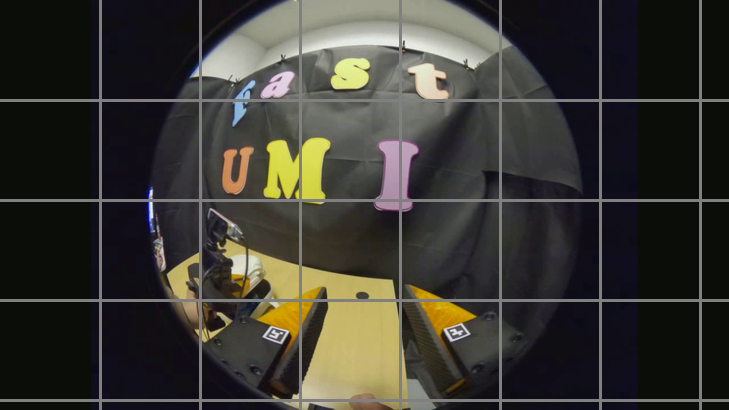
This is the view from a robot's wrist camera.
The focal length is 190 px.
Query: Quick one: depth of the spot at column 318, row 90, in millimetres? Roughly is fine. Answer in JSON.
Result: {"estimate_mm": 674}
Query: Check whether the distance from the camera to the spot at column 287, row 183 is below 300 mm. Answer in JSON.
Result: {"estimate": false}
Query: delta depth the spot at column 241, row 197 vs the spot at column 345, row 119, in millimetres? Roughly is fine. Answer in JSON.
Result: {"estimate_mm": 123}
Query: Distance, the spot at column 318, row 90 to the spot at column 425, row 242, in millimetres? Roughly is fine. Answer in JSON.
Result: {"estimate_mm": 956}
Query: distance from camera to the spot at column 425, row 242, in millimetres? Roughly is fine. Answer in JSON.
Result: {"estimate_mm": 730}
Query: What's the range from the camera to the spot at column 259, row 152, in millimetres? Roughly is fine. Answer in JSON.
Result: {"estimate_mm": 749}
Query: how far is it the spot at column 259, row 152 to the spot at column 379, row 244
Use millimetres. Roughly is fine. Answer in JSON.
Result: {"estimate_mm": 770}
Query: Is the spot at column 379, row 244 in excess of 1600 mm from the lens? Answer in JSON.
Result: {"estimate": false}
